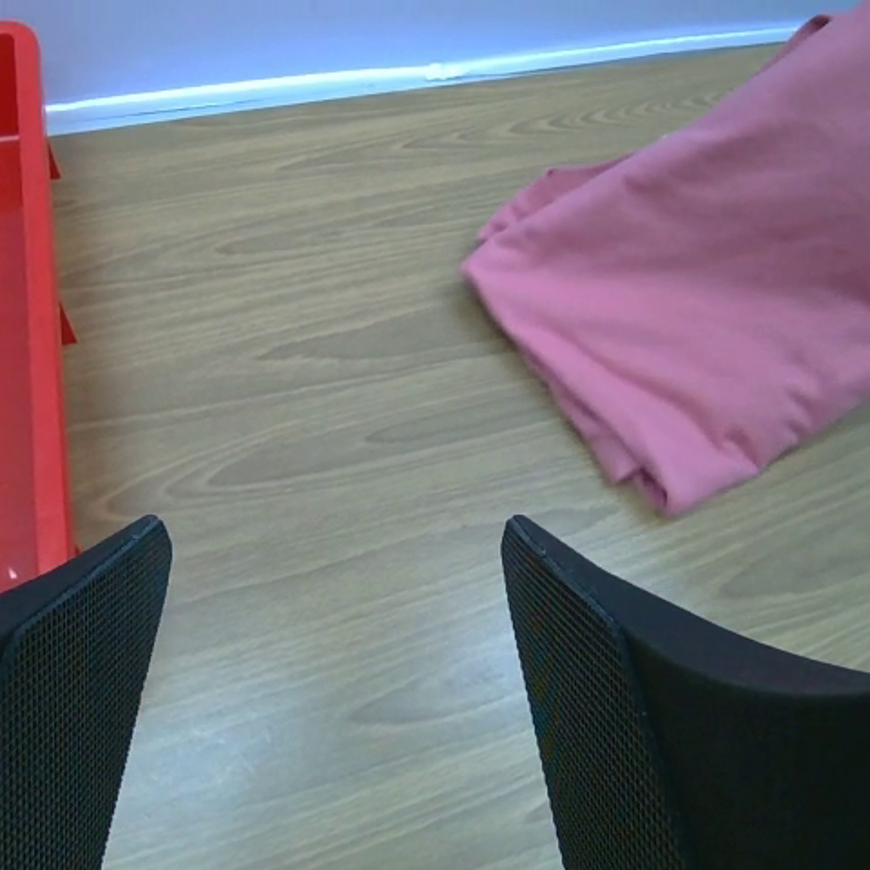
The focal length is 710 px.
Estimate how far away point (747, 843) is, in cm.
6.1
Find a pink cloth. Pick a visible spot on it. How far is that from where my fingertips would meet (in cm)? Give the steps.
Where the fingertips would meet: pixel (331, 533), depth ≈ 14.9 cm
Pink cloth: pixel (709, 290), depth ≈ 43.2 cm
Ahead = object depth − fingertip depth = 43.2 − 14.9 = 28.3 cm
Right of the fingertips ≈ 22.0 cm
Down from the fingertips ≈ -11.2 cm
Straight-line distance = √(ahead² + right² + down²) = √(28.3² + 22.0² + (-11.2)²) = 37.6 cm
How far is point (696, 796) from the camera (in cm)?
6.5
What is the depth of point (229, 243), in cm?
48.8
